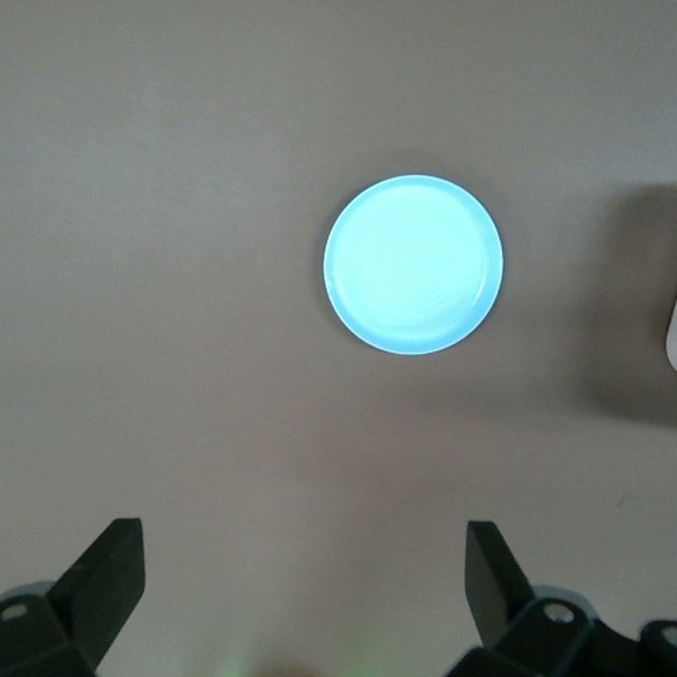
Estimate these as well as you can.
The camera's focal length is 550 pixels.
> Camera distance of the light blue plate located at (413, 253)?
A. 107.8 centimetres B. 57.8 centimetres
B
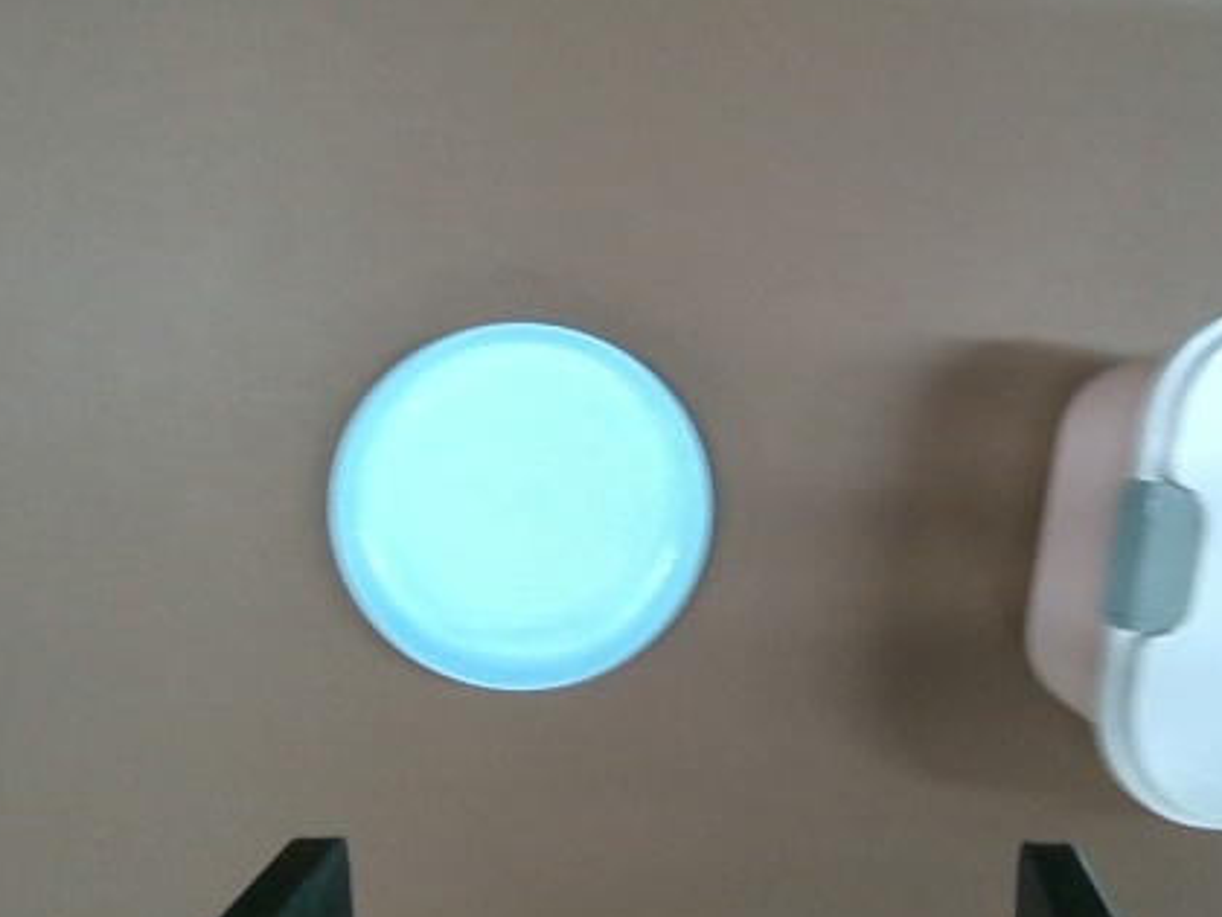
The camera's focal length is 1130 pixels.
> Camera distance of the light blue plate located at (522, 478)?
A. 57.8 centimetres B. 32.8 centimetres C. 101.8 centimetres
A
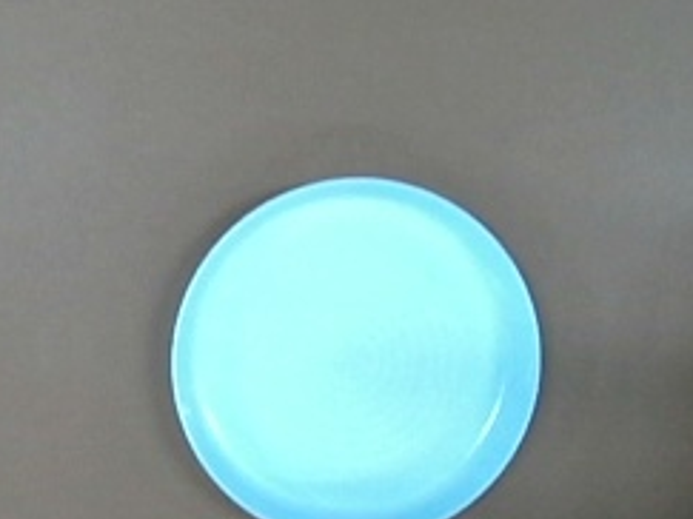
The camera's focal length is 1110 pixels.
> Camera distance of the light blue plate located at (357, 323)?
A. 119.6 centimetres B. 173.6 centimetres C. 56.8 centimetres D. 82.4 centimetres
C
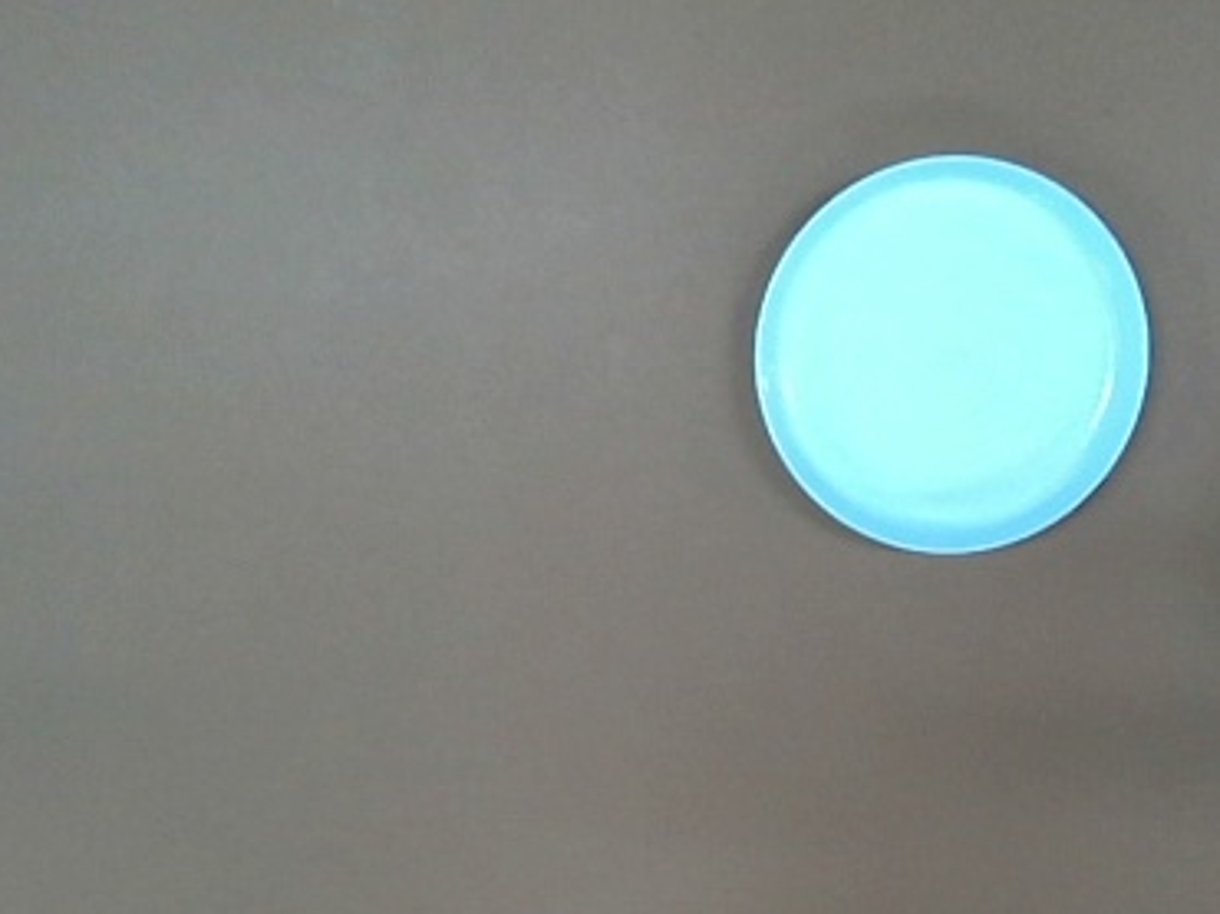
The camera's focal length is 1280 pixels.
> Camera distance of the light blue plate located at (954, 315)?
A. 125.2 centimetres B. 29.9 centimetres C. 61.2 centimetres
C
